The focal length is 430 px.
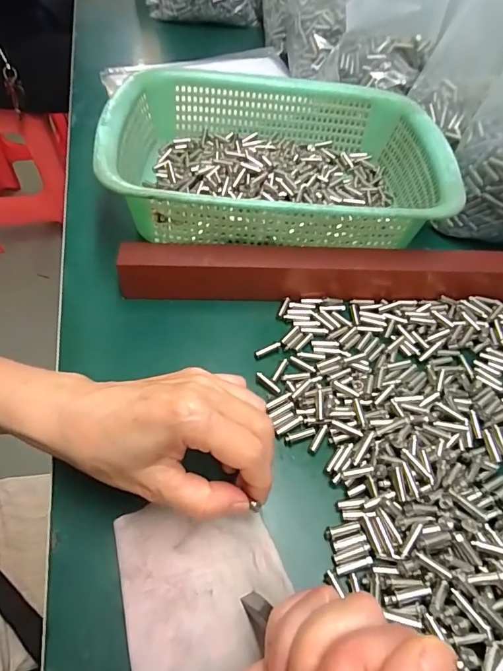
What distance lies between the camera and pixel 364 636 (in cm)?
14.1

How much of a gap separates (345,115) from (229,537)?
17.00 inches

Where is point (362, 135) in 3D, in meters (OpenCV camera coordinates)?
(0.124, -0.224, 0.475)

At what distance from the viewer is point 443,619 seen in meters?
0.212

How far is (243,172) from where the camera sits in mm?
383

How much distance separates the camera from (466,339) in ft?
1.100

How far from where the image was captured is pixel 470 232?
1.333ft

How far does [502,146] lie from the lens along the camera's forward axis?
347 mm

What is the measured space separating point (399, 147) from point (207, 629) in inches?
17.52

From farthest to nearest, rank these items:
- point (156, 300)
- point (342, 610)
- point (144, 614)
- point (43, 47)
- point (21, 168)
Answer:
point (21, 168) > point (43, 47) > point (156, 300) > point (144, 614) > point (342, 610)

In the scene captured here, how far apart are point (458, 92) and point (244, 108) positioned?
0.219m

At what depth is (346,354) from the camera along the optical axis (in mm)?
321

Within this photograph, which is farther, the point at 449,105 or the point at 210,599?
the point at 449,105

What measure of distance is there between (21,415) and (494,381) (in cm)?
31.4

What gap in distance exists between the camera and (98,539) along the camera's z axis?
23.3cm

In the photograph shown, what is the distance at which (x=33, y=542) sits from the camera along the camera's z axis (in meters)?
0.398

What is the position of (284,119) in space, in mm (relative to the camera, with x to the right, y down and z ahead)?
(37, -237, 468)

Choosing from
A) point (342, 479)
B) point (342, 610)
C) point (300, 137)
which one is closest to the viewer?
point (342, 610)

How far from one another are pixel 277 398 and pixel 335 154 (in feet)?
1.038

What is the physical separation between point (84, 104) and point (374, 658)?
59.1 centimetres

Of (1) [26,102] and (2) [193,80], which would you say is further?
(1) [26,102]

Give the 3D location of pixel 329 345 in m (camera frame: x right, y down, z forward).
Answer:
(0.060, 0.007, 0.327)
